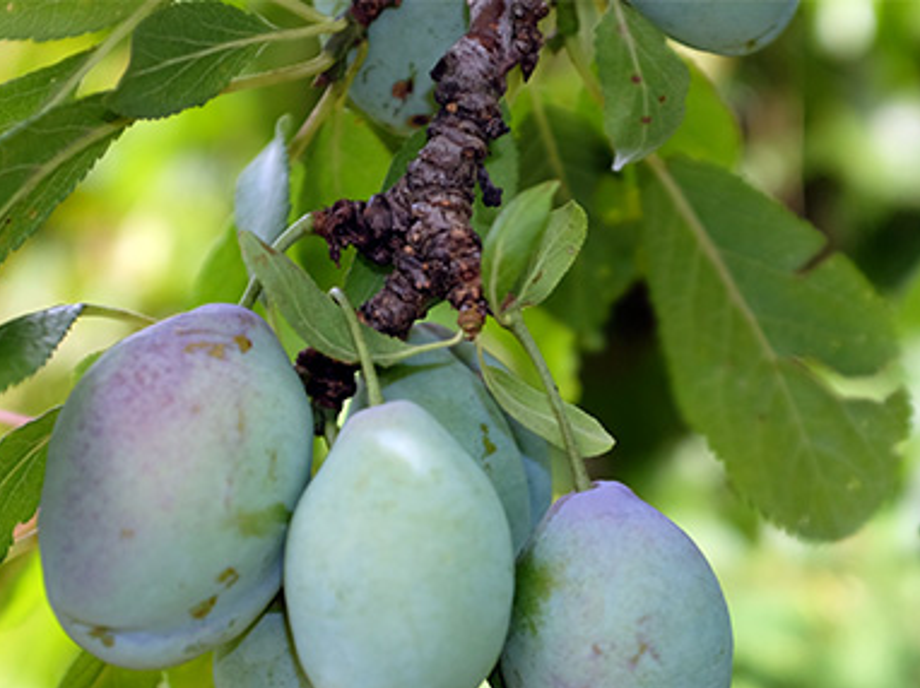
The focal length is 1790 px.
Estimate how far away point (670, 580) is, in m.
0.221
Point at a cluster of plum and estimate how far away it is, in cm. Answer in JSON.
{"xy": [372, 564], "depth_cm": 20.6}
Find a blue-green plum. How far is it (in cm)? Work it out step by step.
Position in the image: (174, 487)
Edges: (116, 660), (232, 309)
Span in pixels = √((232 - 116)² + (660 - 309)²) = 370 px
True span ≈ 4.4 cm
Distance = focal length · true span / span in pixels = 1790 · 4.4 / 370 = 21.3 cm
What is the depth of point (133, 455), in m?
0.213
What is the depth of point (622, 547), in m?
0.222
